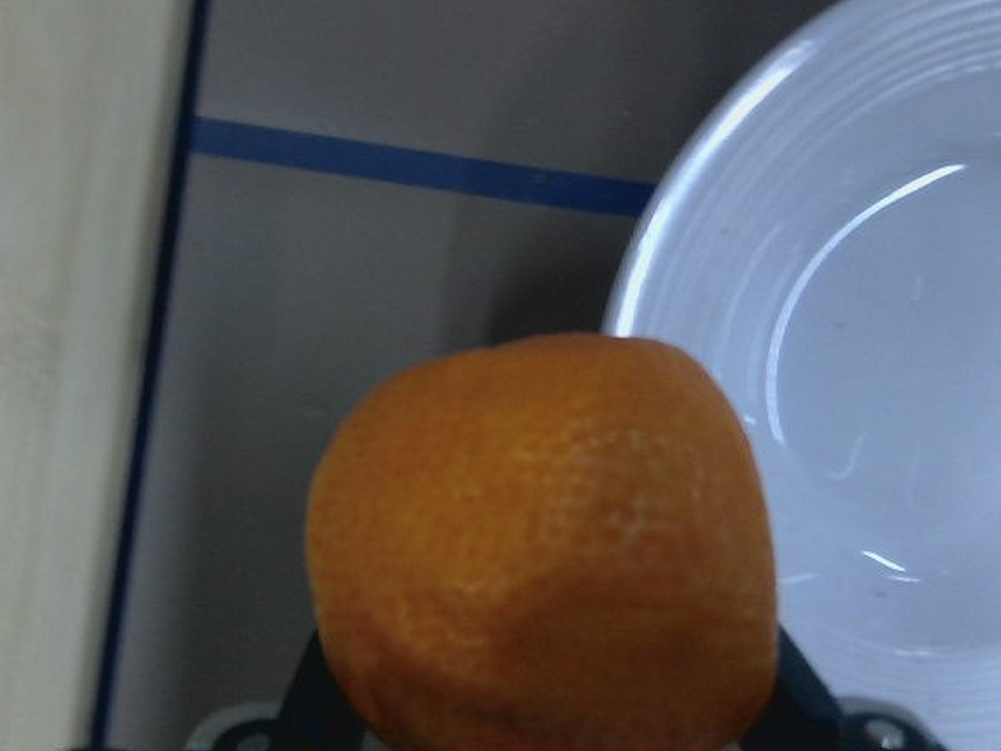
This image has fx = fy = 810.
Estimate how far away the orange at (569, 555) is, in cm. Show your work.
True span ~ 7.4 cm
Edge pixels: (311, 572), (768, 542)
Apparent span = sqrt((768 - 311)**2 + (572 - 542)**2) = 458 px
Distance from the camera = focal length * true span / apparent span = 810 * 7.4 / 458 = 13.1 cm
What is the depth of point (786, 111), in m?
0.196
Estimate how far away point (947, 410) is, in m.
0.239
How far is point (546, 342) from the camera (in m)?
0.142
